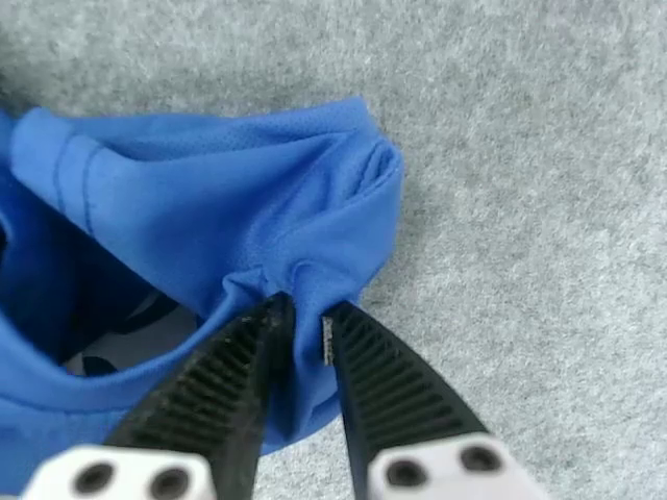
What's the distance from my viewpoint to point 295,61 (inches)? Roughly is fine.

The camera is 5 inches from point 295,61.

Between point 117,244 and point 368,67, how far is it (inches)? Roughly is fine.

I'd say 3 inches.

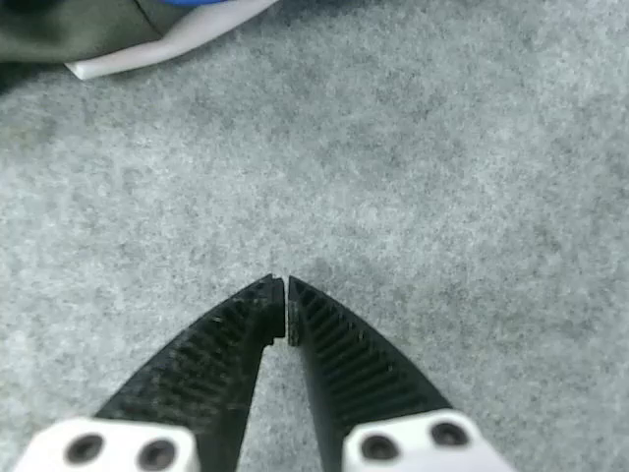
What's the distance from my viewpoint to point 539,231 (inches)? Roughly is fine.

The camera is 5 inches from point 539,231.

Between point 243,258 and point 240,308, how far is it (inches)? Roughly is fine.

I'd say 1 inch.

